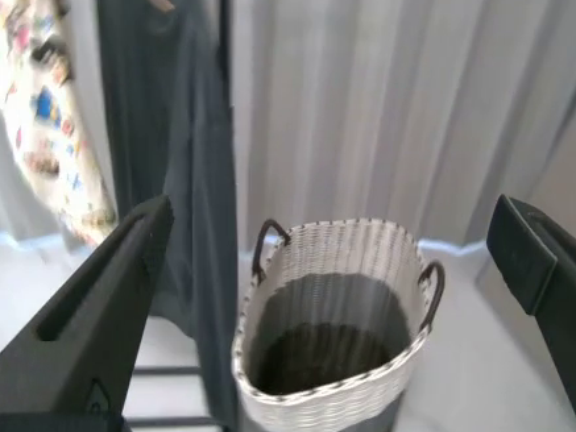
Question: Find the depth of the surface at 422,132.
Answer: ~132.6 centimetres

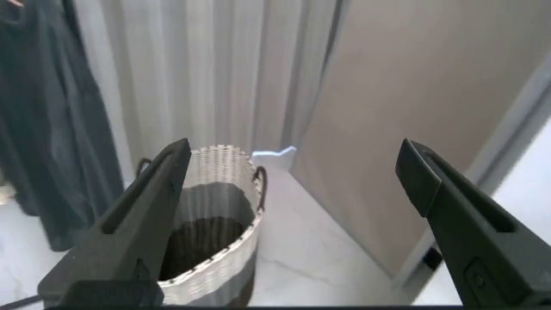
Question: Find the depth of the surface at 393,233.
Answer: ~108.3 centimetres

